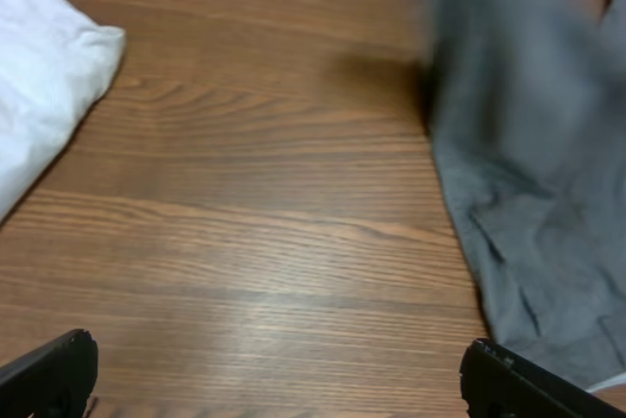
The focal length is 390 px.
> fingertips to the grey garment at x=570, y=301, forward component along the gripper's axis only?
Approx. 9.0 in
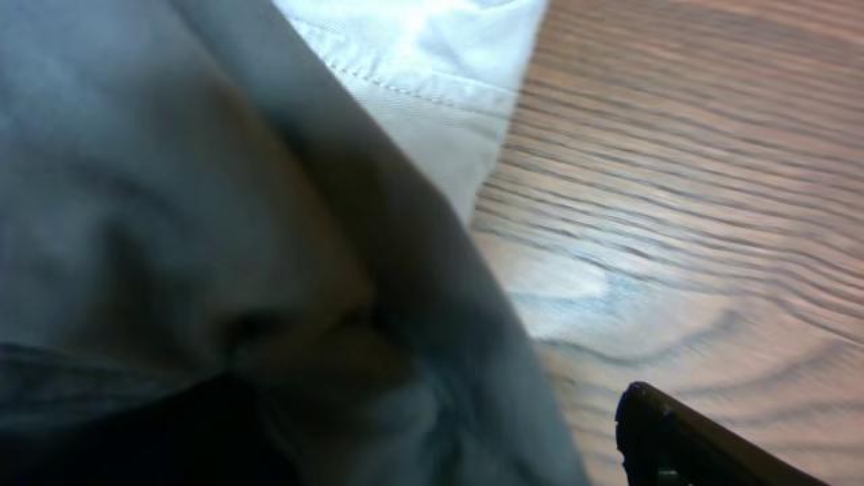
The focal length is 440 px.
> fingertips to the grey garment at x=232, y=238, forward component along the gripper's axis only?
Approx. 2.3 in
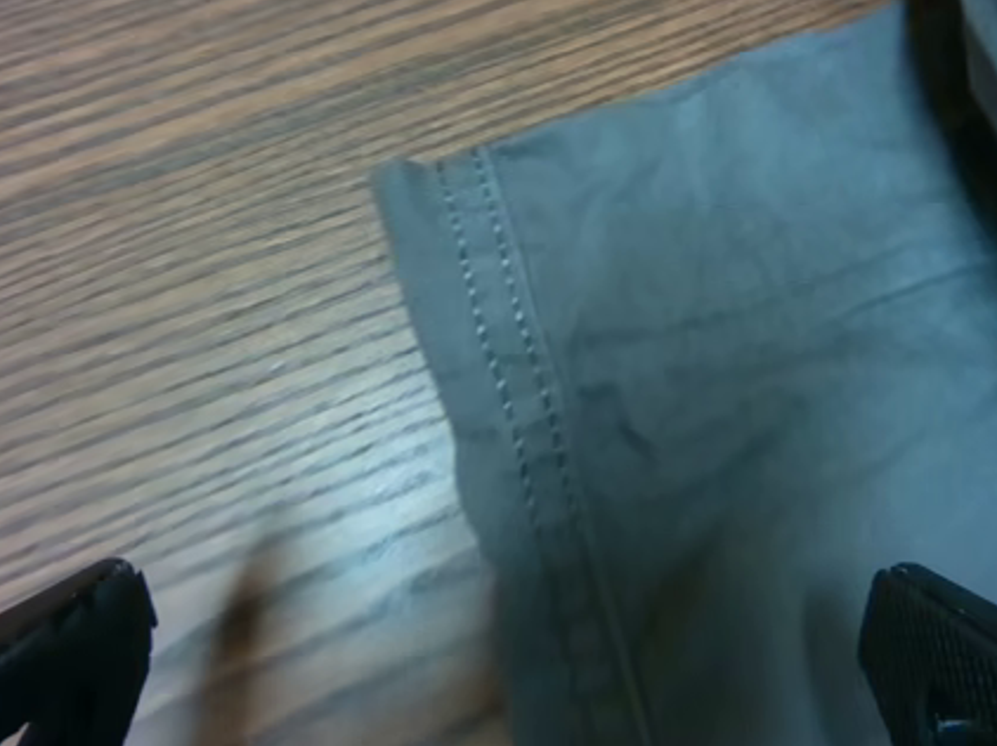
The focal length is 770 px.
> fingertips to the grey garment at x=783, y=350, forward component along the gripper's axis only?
Approx. 2.1 in
